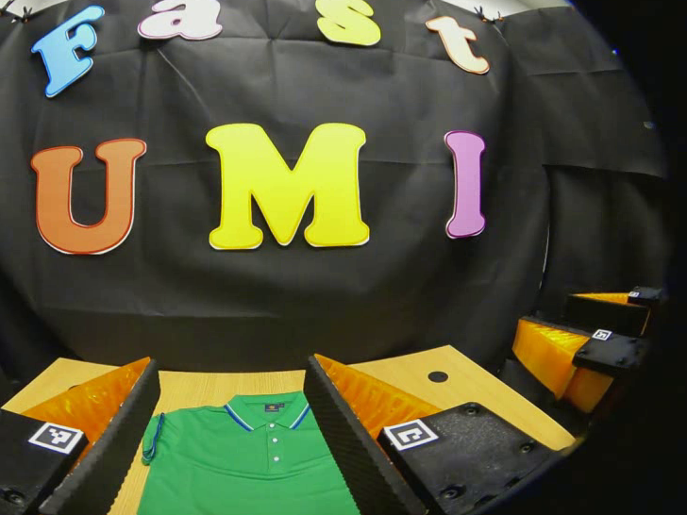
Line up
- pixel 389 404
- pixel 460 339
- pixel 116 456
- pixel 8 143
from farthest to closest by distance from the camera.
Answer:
1. pixel 460 339
2. pixel 8 143
3. pixel 389 404
4. pixel 116 456

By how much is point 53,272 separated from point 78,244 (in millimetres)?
109

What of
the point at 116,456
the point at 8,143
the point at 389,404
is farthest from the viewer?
the point at 8,143

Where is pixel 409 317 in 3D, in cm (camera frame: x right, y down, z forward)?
(17.3, 16.7, 74.1)

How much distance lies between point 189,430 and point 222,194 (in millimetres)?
516

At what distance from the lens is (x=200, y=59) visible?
45.8 cm

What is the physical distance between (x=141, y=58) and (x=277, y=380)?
894mm

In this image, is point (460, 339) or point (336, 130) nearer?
point (336, 130)

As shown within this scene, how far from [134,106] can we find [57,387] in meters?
0.727

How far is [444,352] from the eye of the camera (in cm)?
79.1

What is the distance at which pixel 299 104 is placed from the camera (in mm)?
549

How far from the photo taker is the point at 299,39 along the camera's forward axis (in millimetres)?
526

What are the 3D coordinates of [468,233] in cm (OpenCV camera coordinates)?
(32.4, -6.1, 72.2)

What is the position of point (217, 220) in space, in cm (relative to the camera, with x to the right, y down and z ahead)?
(-24.0, -8.2, 53.9)

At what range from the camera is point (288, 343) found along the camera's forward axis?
66.5 cm

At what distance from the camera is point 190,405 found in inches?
18.80

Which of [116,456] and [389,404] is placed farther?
[389,404]

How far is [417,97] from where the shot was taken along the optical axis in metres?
0.649

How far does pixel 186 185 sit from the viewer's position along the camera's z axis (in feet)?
1.662

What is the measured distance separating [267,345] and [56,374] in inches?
20.29

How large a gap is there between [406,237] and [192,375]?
1.972ft

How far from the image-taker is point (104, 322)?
0.494m

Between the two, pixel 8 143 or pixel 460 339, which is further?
pixel 460 339
